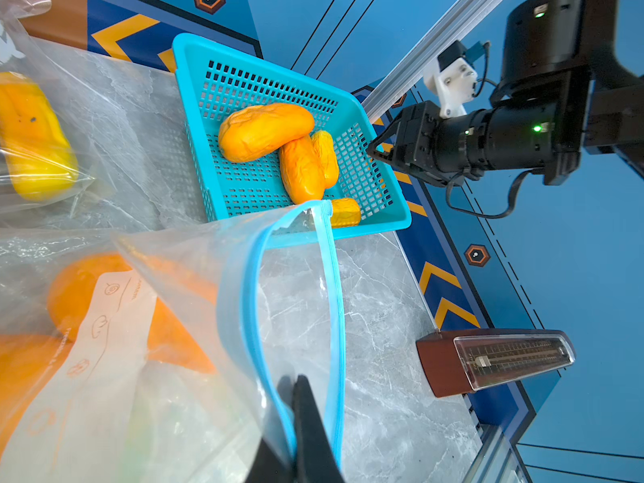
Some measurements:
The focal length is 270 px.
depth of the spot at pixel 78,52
31.3 cm
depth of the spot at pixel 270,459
6.1 cm
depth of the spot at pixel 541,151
24.3 cm
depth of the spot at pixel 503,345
46.0 cm
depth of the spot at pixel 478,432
59.0 cm
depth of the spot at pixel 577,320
51.3 cm
